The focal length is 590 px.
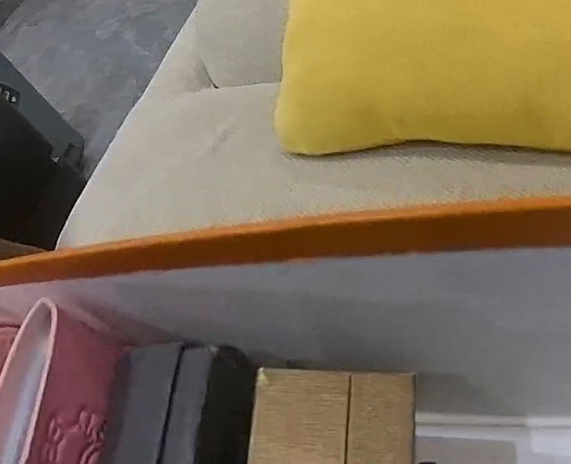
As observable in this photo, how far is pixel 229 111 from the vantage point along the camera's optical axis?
0.410 metres

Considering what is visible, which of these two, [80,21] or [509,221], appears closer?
[509,221]

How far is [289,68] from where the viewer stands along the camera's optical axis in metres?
0.291

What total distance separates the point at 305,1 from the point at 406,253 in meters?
0.196

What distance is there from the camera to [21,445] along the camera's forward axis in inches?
5.73

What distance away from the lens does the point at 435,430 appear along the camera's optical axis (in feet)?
0.622

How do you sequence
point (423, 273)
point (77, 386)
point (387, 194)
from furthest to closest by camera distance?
point (387, 194)
point (77, 386)
point (423, 273)

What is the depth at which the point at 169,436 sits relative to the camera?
150 mm

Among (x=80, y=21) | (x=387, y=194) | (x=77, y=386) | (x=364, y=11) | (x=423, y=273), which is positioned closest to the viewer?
(x=423, y=273)

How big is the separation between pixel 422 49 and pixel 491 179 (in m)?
0.064

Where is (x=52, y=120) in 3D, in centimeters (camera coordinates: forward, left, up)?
(118.2, 48.9, 24.7)

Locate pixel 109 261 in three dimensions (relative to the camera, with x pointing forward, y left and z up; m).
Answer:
(0.146, 0.044, -0.007)

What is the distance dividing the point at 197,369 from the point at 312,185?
6.24 inches

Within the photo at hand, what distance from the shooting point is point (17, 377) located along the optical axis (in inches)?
6.18

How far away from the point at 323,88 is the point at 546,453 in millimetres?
187

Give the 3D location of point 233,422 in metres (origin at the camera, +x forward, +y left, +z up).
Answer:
(0.156, 0.015, -0.051)

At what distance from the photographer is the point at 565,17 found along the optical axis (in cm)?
19.7

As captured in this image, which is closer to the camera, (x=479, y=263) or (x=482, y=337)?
(x=479, y=263)

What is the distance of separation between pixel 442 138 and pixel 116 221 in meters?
0.228

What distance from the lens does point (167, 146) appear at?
1.384ft

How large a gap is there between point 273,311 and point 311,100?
16.2cm

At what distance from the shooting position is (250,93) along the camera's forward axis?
41.2 centimetres

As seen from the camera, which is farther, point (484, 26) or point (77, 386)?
point (484, 26)
